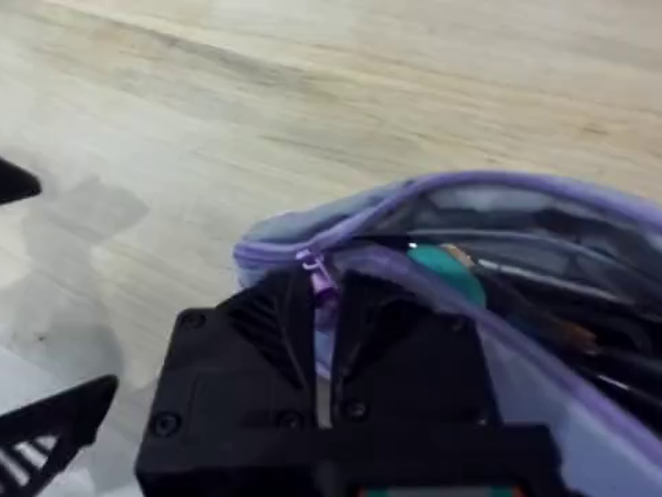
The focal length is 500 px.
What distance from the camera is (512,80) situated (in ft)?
0.874

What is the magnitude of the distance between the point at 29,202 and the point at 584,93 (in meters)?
0.342

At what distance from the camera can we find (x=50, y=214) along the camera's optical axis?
0.326 meters

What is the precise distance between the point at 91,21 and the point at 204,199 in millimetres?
164

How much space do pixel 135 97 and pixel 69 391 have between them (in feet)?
0.661

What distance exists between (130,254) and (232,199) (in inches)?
2.91

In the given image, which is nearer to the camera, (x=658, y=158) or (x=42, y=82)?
(x=658, y=158)

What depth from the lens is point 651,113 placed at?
0.248m

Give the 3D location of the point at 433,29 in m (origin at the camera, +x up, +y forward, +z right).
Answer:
(0.122, 0.281, 0.057)

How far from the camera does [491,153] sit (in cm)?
26.3

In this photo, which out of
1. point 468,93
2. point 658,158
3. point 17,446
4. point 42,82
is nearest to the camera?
point 17,446

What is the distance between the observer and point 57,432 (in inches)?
7.43

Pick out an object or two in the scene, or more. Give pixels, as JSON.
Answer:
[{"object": "lavender pencil pouch", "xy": [515, 269]}]

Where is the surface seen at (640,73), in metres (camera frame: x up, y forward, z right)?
(0.086, 0.252, 0.152)

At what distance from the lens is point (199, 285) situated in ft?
0.959

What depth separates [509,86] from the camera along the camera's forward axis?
0.874 ft

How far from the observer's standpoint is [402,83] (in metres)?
0.281

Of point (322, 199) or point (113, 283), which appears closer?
point (322, 199)
